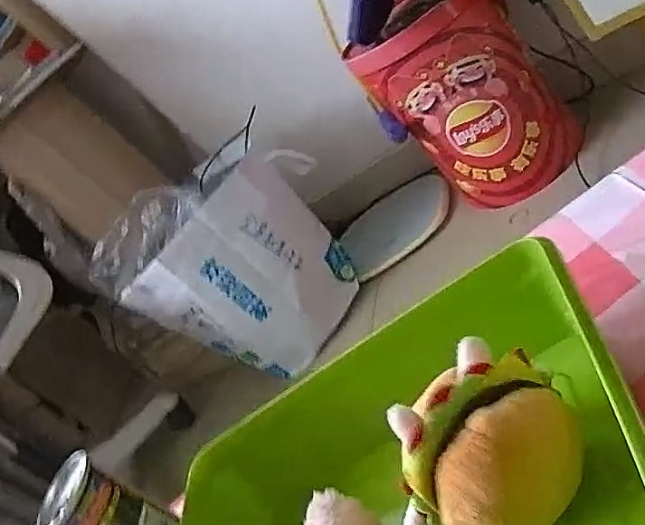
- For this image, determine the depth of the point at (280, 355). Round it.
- 1.19 meters
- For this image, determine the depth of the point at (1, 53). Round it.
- 1.37 meters
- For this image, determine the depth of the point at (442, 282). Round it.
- 1.08 meters
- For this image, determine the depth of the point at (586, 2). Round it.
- 0.83 meters
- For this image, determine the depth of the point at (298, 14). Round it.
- 1.22 meters
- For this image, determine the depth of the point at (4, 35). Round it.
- 1.32 meters
